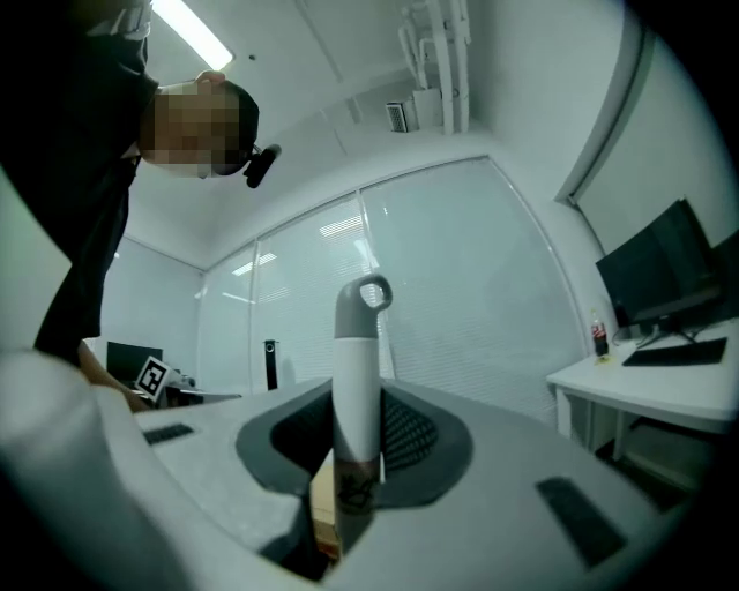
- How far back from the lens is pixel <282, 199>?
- Roughly 164.9 cm.
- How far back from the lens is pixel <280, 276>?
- Roughly 136.1 cm.
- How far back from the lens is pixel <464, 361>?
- Roughly 80.9 cm.
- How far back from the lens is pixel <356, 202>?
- Roughly 130.3 cm.
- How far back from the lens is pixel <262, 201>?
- Roughly 177.9 cm.
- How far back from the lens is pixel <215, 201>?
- Roughly 229.6 cm.
